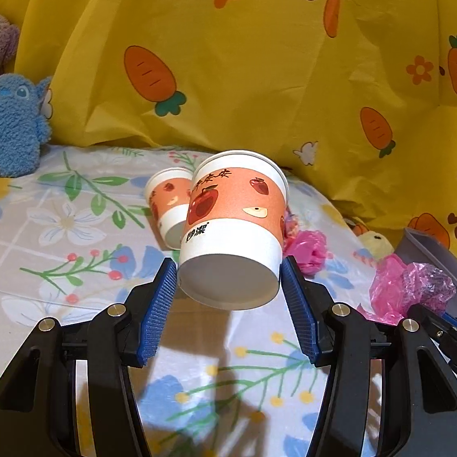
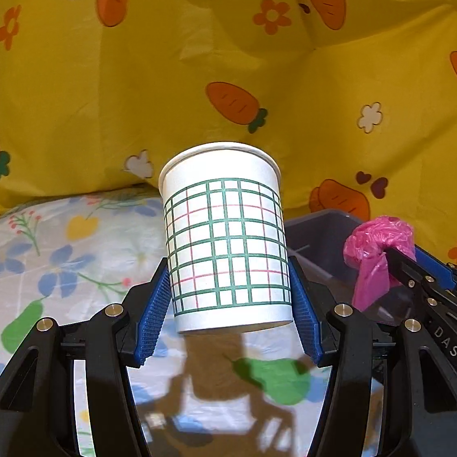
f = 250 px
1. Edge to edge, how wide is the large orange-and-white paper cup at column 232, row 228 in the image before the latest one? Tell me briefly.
53 millimetres wide.
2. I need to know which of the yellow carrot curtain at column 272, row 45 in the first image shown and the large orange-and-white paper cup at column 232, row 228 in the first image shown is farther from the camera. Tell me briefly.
The yellow carrot curtain, it's more distant.
